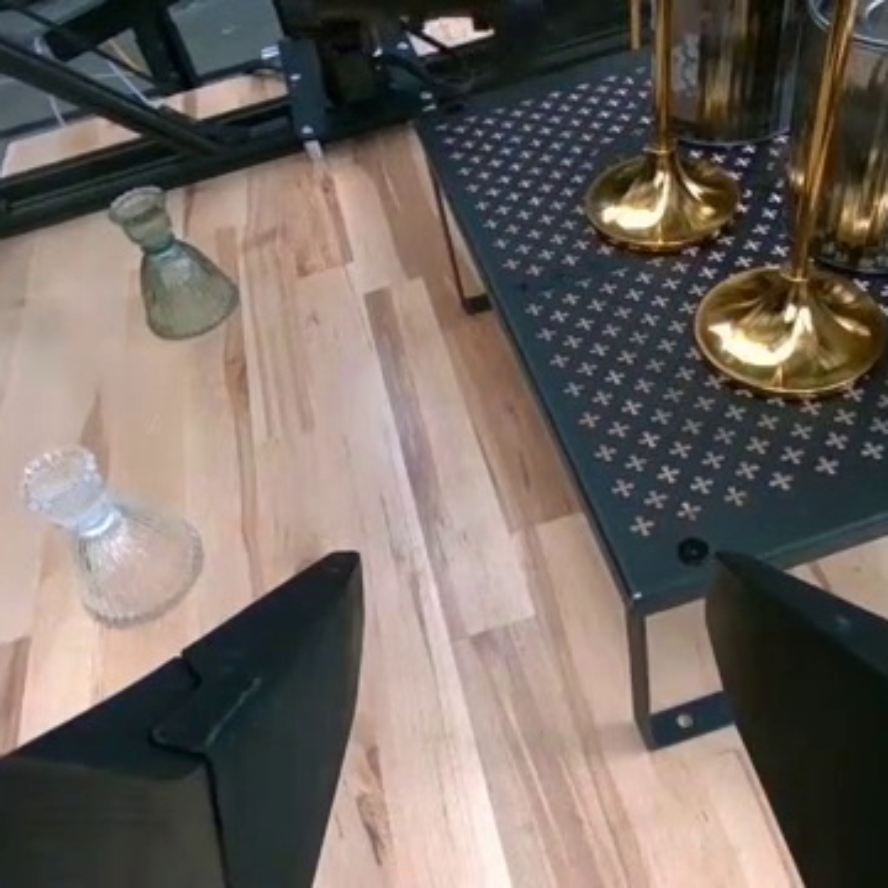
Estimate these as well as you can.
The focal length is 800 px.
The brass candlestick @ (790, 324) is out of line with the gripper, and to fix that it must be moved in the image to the left.
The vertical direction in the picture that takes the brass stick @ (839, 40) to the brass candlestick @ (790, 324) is down.
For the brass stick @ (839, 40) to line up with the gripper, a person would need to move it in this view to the left.
